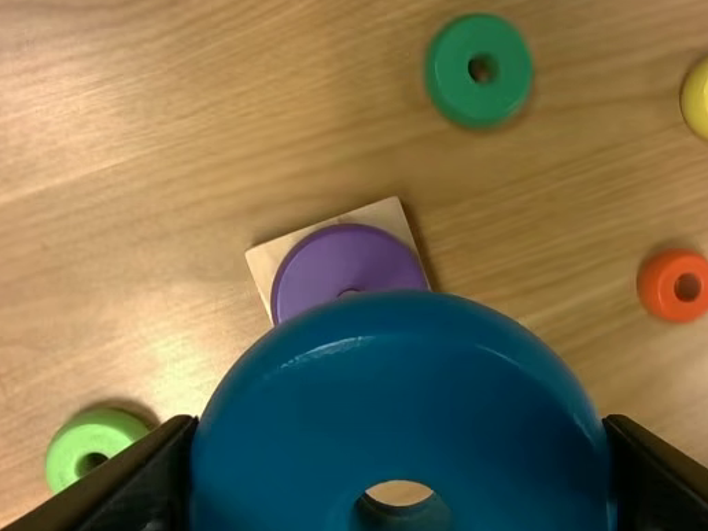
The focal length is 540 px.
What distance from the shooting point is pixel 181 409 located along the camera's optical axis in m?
0.300

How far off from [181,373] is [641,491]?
10.57 inches

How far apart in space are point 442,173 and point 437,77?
0.052m

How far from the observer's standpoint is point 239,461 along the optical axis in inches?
2.95

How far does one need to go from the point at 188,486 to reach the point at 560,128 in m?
0.284

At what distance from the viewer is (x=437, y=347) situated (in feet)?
0.229

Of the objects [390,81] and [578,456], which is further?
[390,81]

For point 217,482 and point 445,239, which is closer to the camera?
point 217,482

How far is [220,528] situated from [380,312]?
3.8 centimetres

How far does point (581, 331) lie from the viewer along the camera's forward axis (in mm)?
310

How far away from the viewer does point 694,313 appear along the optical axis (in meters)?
0.296

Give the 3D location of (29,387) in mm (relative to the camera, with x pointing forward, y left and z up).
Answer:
(293, 171, -65)

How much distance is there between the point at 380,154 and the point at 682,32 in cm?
19.2

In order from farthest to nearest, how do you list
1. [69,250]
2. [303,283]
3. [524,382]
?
[69,250], [303,283], [524,382]

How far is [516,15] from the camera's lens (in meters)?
0.290

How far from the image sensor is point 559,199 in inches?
11.88

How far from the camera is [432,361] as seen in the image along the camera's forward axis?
7.0cm

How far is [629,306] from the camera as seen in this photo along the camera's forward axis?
31.1 centimetres

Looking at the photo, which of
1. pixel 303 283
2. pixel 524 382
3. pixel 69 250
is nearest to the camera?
pixel 524 382

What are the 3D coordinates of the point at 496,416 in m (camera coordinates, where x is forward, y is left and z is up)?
(0.070, -0.019, -0.020)

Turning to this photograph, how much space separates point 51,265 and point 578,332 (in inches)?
11.54

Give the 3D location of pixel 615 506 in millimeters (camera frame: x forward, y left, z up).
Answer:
(75, -38, -35)
